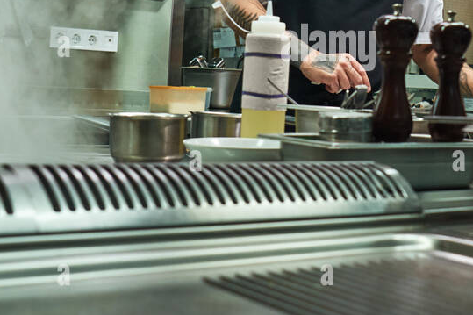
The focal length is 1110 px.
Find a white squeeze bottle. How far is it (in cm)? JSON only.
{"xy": [264, 76], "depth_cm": 195.5}
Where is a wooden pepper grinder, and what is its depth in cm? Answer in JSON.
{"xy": [395, 76], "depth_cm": 177.3}
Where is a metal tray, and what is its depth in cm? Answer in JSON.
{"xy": [397, 156], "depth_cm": 170.0}
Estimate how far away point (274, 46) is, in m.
1.927
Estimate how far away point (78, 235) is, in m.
1.315
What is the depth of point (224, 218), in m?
1.417
